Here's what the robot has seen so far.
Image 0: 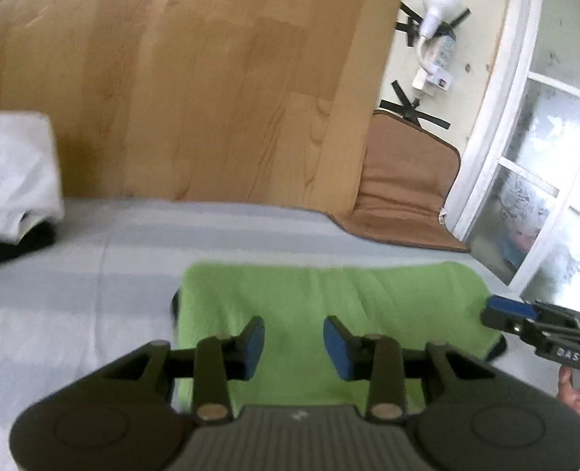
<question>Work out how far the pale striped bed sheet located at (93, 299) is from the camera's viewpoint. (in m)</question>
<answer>0.245</answer>
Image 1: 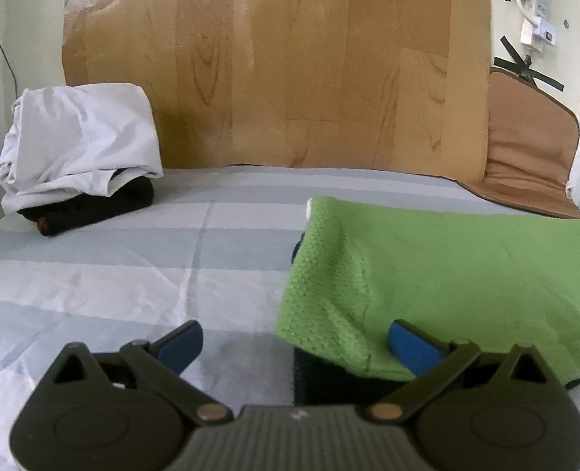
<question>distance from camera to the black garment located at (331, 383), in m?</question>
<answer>0.131</answer>
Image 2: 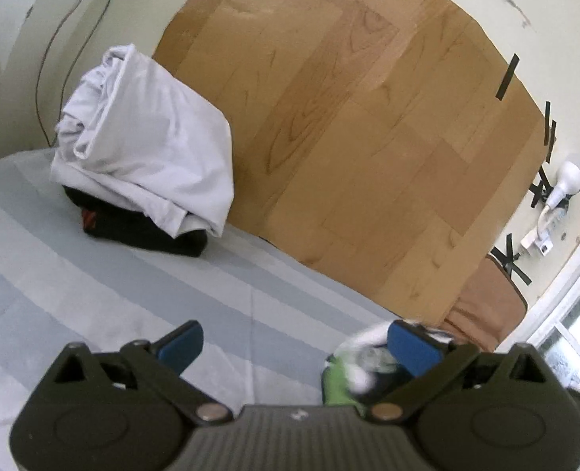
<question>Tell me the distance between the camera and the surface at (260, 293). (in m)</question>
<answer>0.367</answer>
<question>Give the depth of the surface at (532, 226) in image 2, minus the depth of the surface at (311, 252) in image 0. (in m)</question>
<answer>0.098</answer>
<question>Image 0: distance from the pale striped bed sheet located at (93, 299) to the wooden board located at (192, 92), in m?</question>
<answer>0.356</answer>
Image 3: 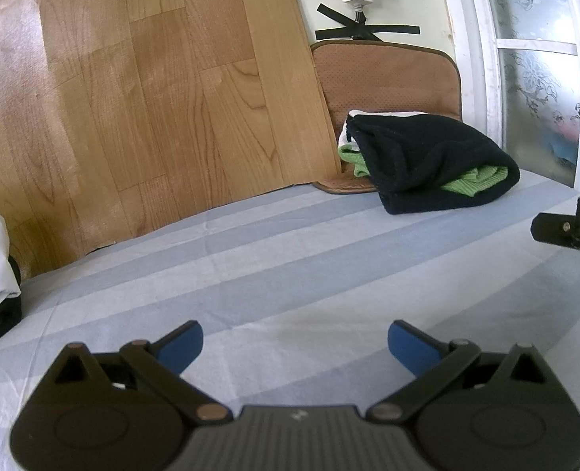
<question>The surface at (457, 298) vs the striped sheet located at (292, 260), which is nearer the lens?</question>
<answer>surface at (457, 298)</answer>
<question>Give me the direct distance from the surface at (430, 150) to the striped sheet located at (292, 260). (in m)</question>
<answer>0.204</answer>
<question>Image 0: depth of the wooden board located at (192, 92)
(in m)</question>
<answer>0.432</answer>
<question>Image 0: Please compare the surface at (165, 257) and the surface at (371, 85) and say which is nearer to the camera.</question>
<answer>surface at (165, 257)</answer>
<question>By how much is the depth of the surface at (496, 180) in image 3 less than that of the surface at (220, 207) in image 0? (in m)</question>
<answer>0.205</answer>
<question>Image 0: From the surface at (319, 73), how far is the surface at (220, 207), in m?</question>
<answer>0.304</answer>
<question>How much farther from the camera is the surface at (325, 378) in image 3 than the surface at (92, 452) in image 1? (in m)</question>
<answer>0.130</answer>
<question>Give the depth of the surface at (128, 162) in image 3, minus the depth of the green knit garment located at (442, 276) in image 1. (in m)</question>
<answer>0.230</answer>
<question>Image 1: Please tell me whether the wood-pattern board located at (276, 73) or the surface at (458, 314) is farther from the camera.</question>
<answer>wood-pattern board located at (276, 73)</answer>
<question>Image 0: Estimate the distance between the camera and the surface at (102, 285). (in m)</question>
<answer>0.267</answer>
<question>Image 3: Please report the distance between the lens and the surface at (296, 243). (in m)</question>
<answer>0.318</answer>
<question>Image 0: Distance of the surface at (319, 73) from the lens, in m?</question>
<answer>0.481</answer>
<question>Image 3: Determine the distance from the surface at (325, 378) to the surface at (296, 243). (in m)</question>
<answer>0.173</answer>
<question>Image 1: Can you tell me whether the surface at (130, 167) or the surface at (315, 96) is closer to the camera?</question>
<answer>surface at (130, 167)</answer>
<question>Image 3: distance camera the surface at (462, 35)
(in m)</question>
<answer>0.450</answer>
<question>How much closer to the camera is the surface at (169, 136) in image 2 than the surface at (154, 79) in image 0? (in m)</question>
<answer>0.089</answer>
